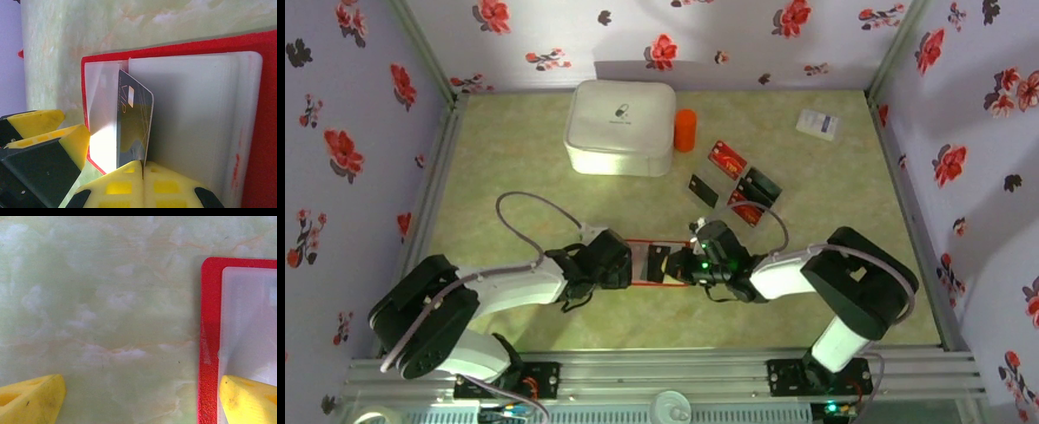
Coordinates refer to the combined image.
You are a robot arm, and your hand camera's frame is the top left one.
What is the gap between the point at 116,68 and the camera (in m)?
0.126

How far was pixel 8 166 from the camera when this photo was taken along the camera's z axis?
0.358 feet

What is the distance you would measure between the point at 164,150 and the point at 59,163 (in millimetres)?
85

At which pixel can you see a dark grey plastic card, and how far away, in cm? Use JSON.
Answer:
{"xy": [134, 117], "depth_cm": 10.1}

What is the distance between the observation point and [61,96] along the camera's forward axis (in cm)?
24.0

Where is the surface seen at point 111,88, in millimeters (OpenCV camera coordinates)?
(-22, -12, 133)

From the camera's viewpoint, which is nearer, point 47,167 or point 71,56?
point 47,167

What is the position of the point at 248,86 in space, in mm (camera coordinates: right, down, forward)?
(41, -7, 64)

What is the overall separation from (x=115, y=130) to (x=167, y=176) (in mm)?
69

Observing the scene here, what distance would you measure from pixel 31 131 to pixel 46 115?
0.085 feet

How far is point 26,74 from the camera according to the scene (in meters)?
0.471

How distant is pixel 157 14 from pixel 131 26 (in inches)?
0.94

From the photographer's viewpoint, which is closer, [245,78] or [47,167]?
[245,78]

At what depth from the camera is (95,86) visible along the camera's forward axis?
0.154 meters

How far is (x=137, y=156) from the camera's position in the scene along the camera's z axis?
0.324ft

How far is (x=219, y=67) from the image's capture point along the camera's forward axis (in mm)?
70

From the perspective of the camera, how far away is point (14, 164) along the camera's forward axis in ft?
0.360

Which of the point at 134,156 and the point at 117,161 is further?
the point at 117,161

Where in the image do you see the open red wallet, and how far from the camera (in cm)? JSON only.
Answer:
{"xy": [181, 43], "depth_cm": 8.6}
